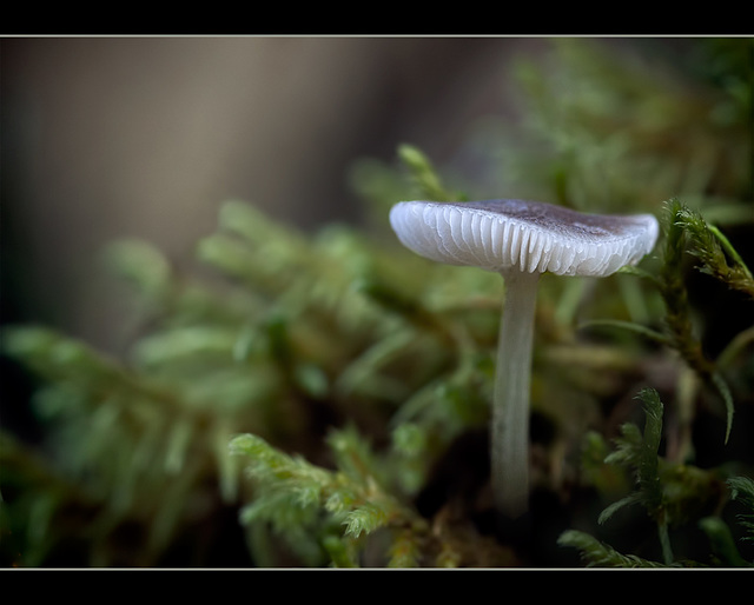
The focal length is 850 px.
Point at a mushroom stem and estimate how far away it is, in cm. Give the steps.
Location: (513, 394)
Edge pixels: (508, 514), (517, 267)
Span in the image = √((517 − 508)² + (514 − 267)²) = 247 px
Real span ≈ 2.1 cm
Depth = focal length × real span ÷ span in the image = 850 × 2.1 ÷ 247 = 7.2 cm
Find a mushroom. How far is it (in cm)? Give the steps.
Location: (520, 268)
Edge pixels: (508, 516), (524, 203)
Span in the image = √((524 − 508)² + (516 − 203)²) = 313 px
Real span ≈ 2.3 cm
Depth = focal length × real span ÷ span in the image = 850 × 2.3 ÷ 313 = 6.2 cm
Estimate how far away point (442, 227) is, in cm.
6.1
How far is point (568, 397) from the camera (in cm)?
8.7
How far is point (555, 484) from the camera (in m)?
0.080
